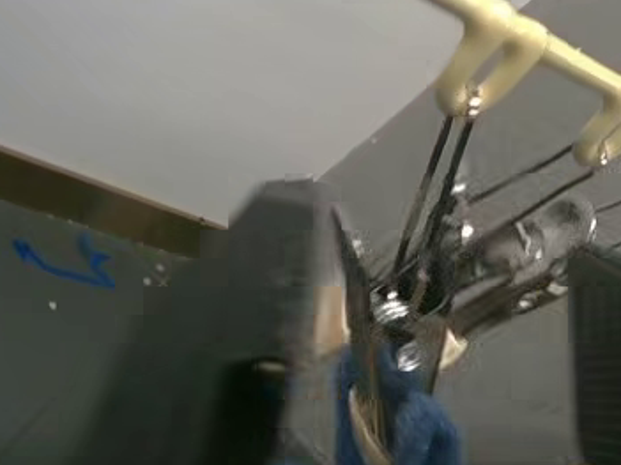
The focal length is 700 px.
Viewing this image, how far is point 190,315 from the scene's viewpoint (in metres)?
0.067

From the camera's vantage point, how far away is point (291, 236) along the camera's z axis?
0.260 ft

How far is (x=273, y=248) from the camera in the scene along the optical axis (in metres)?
0.077

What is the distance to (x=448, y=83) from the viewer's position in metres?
0.179

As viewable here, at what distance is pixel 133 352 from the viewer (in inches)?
2.57

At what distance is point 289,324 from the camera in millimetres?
67

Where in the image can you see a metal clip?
(476, 262)

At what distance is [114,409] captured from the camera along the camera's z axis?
59 mm

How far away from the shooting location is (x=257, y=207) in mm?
85
